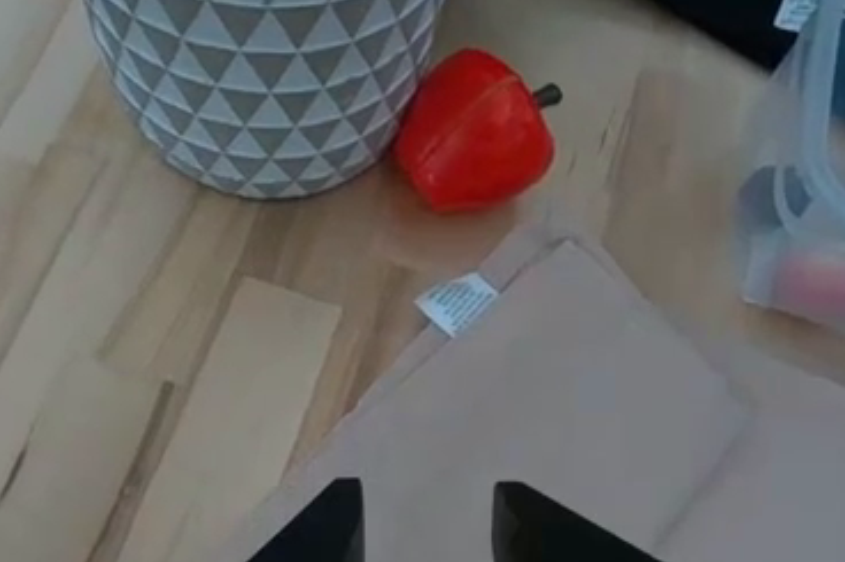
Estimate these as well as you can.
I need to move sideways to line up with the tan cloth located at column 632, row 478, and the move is 0.089 m right.
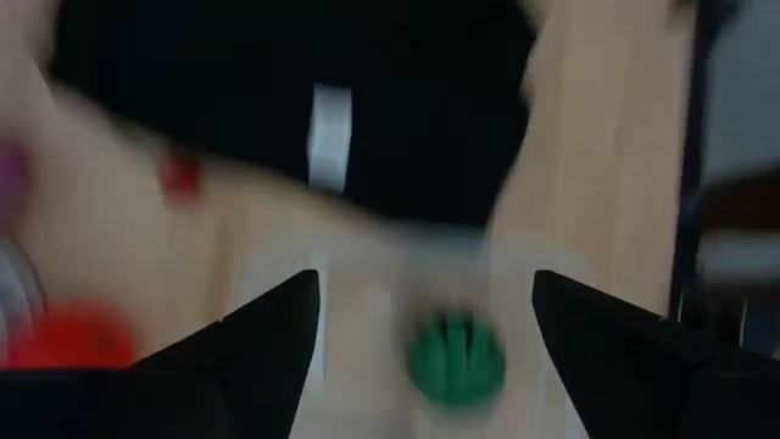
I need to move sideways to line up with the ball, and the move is 0.024 m right.
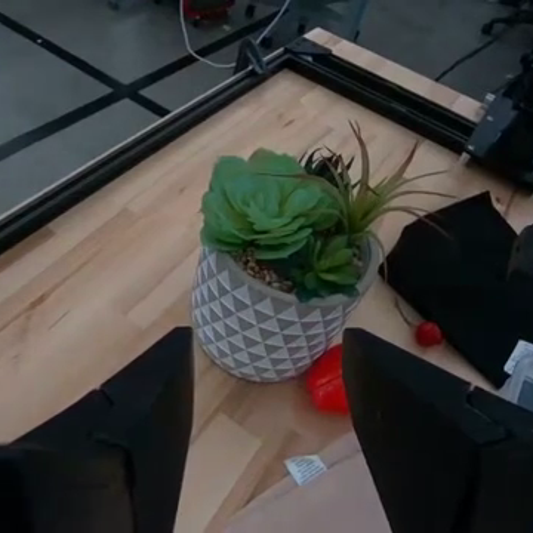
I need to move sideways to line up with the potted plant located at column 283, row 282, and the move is 0.028 m right.
